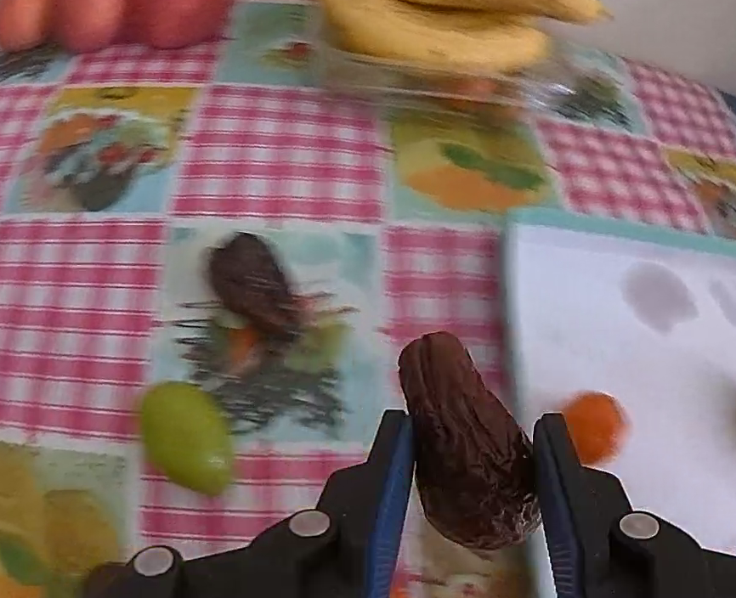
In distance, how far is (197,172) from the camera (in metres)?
0.29

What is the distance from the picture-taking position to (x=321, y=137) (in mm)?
318

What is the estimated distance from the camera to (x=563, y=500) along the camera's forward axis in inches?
3.16

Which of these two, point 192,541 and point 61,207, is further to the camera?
point 61,207

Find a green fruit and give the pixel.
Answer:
[184,448]

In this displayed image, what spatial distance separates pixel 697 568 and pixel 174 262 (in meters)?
0.26

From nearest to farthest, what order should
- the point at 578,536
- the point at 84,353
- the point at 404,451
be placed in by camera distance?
the point at 578,536 → the point at 404,451 → the point at 84,353

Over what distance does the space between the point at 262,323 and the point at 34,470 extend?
0.14 metres

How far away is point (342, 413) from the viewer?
0.24 m

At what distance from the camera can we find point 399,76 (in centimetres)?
29.7

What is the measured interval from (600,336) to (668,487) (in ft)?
0.31

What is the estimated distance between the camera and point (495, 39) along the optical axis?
0.30m

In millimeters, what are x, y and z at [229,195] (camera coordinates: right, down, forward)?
(-81, -58, 288)

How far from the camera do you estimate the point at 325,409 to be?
242 mm

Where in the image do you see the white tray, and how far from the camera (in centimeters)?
[671,370], 26.6 centimeters

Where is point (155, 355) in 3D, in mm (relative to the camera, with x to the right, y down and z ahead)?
(-106, 28, 243)

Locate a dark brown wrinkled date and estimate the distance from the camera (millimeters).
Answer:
(472,455), 109 millimeters

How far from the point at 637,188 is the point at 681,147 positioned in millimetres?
108

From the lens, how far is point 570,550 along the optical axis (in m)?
0.07

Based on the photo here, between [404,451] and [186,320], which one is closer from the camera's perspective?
[404,451]
